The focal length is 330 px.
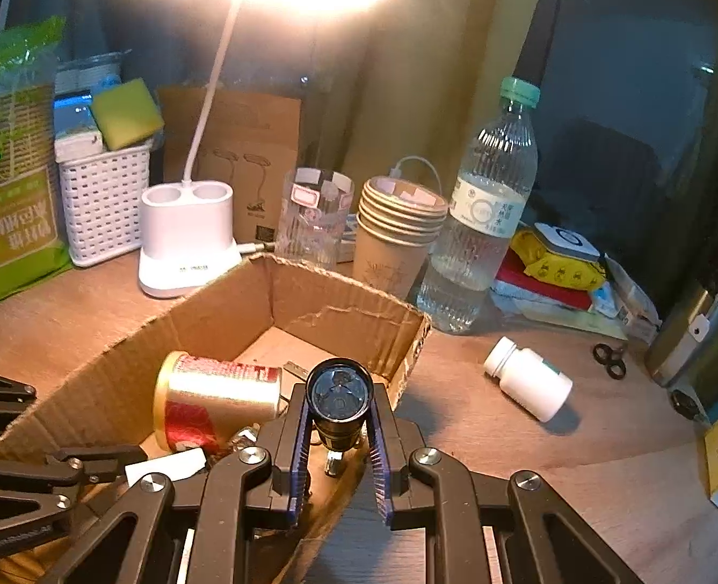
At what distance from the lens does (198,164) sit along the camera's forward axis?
0.31 meters

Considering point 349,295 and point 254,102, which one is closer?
point 349,295

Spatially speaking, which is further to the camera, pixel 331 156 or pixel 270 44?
pixel 331 156

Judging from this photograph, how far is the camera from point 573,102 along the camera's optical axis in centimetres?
41.8

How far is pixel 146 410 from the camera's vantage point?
15.4cm

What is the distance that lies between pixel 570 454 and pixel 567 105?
53.6 centimetres

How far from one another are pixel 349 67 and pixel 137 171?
0.27 meters

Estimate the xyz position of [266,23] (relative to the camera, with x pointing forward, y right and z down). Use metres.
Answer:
(0.287, -0.102, -0.322)

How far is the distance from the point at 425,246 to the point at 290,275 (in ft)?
0.37

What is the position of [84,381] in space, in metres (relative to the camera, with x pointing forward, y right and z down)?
(0.114, -0.131, 0.042)

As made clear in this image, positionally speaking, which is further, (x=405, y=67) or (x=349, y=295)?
(x=405, y=67)

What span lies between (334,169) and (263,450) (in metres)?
0.41

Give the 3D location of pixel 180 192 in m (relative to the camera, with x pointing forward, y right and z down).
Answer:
(0.274, -0.169, -0.097)

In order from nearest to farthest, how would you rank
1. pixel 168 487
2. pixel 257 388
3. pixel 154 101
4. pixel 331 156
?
pixel 168 487
pixel 257 388
pixel 154 101
pixel 331 156

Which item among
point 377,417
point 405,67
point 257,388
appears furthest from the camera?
point 405,67

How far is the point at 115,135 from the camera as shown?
213 mm

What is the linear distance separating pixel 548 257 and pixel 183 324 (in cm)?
38.3

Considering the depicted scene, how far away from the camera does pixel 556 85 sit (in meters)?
0.40

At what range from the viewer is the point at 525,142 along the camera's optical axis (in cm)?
21.5

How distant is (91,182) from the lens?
8.52 inches

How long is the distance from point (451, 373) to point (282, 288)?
156 millimetres

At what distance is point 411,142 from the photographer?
386 mm

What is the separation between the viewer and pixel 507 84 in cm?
20.0
